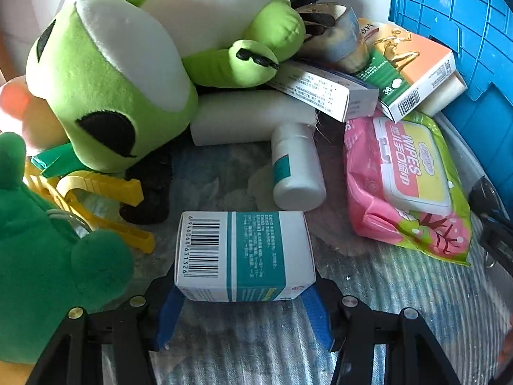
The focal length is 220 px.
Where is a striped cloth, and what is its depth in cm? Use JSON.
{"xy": [242, 365], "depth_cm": 9.8}
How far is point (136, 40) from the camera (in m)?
0.09
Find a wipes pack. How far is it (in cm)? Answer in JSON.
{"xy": [409, 185], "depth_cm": 11.3}
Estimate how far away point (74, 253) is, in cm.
9.1
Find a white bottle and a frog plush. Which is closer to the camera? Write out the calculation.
White bottle: pixel (298, 171), depth ~ 13.2 cm
Frog plush: pixel (116, 92), depth ~ 9.1 cm
Comparison: 9.1 < 13.2
Closer to the camera: frog plush
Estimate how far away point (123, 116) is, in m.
0.10
